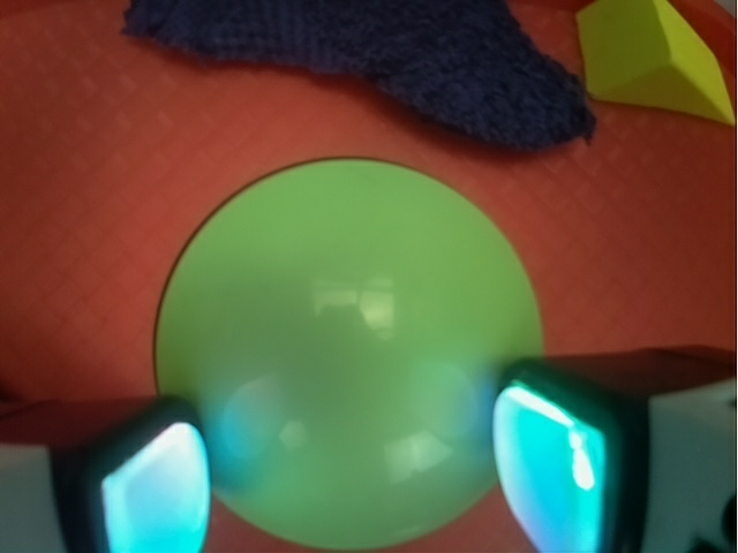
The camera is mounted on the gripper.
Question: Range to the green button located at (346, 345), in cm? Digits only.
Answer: 6.5

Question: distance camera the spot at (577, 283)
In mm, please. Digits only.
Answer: 103

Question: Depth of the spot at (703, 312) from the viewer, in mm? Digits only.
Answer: 106

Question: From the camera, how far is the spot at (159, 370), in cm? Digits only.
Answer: 6.5

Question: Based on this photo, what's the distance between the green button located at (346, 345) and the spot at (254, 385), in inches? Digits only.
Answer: 0.7

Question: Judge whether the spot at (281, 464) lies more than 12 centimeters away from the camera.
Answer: Nope

